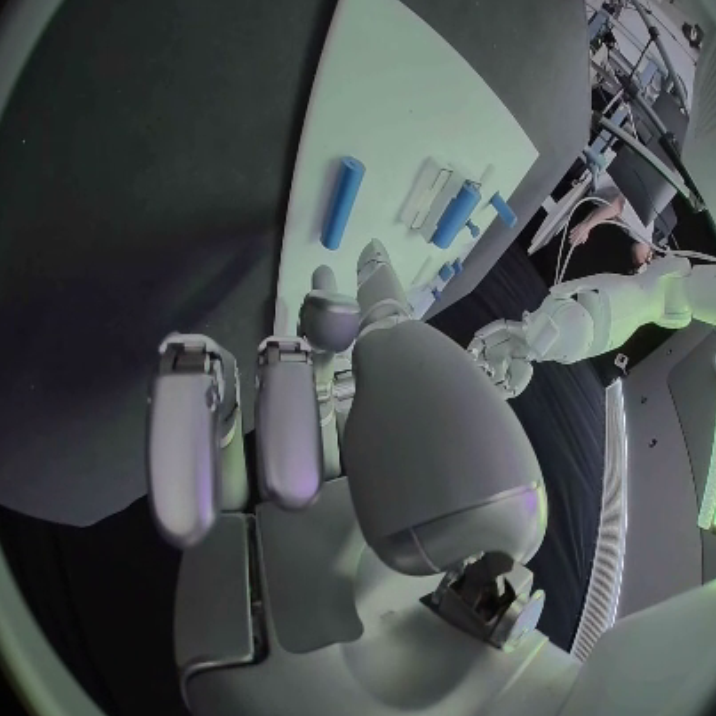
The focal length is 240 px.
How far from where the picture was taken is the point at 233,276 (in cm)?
13.9

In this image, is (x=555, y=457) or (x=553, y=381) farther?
(x=553, y=381)

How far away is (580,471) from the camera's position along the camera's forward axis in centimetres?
126.2

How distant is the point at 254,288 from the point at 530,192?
543mm

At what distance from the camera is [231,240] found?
0.391 ft

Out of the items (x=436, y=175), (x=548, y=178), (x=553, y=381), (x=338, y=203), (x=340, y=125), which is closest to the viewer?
(x=340, y=125)

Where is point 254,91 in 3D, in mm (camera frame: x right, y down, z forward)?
(-45, -86, 68)

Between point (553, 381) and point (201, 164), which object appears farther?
point (553, 381)

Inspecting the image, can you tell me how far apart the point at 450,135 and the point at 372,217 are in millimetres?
84

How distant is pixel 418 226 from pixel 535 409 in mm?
1598

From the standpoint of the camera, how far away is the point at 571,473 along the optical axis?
1216 mm

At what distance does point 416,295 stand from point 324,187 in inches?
11.56

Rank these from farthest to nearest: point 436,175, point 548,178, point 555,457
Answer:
point 555,457, point 548,178, point 436,175

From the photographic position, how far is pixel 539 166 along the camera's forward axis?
291 mm

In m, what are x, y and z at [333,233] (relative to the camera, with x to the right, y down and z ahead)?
(-0.016, -0.062, 0.140)

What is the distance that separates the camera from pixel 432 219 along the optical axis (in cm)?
20.0

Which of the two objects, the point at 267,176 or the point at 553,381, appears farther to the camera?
the point at 553,381

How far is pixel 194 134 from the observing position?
67 mm

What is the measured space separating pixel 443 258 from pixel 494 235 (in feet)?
0.82

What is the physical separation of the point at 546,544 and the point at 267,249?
164.4 cm

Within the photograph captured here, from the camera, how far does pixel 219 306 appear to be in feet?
0.49

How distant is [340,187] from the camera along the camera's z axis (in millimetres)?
119

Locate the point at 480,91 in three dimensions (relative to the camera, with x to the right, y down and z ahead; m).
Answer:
(0.090, -0.161, 0.118)
